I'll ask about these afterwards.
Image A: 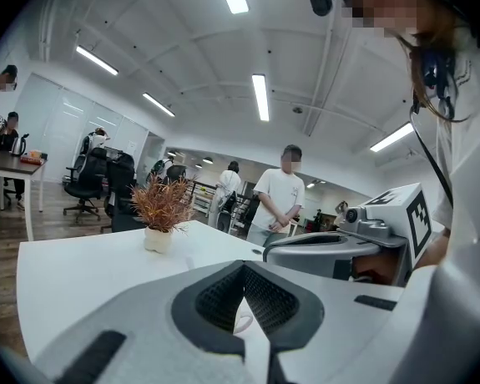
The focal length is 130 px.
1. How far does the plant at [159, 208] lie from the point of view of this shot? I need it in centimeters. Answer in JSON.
{"estimate_cm": 31.8}
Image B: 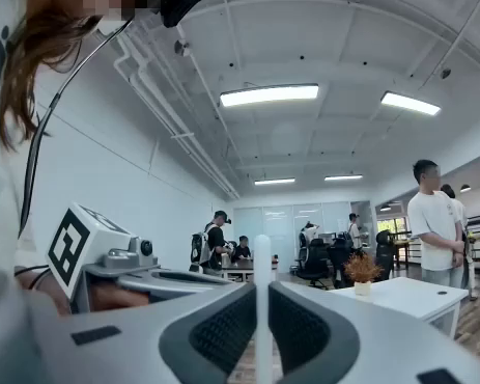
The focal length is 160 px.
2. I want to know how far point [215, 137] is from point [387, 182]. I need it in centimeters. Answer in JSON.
{"estimate_cm": 543.8}
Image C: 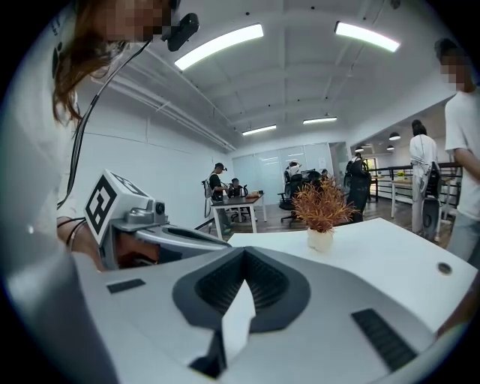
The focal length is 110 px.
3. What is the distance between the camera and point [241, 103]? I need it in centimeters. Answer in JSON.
{"estimate_cm": 312.5}
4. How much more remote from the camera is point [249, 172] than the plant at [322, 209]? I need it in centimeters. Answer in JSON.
{"estimate_cm": 453.8}
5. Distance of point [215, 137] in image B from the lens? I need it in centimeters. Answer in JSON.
{"estimate_cm": 376.2}
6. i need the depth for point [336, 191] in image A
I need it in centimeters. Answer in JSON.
{"estimate_cm": 432.8}
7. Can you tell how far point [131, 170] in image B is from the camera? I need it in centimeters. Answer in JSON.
{"estimate_cm": 194.5}
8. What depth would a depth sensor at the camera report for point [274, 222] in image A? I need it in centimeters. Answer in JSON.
{"estimate_cm": 112.0}
